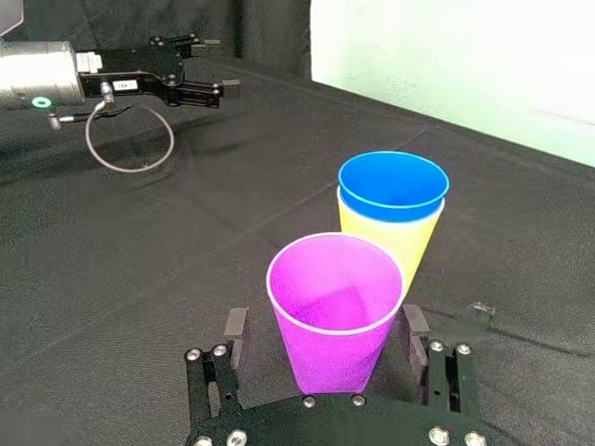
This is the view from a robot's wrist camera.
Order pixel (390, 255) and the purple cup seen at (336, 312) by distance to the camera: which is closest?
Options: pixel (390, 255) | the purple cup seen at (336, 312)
pixel (390, 255)
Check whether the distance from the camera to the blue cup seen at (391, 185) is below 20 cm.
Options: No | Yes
No
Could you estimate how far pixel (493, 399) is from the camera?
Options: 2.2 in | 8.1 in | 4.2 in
8.1 in
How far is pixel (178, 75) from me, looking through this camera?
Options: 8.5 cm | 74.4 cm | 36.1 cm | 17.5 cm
36.1 cm
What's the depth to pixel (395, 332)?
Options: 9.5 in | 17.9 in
9.5 in
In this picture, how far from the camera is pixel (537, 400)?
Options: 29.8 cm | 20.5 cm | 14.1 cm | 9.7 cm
20.5 cm
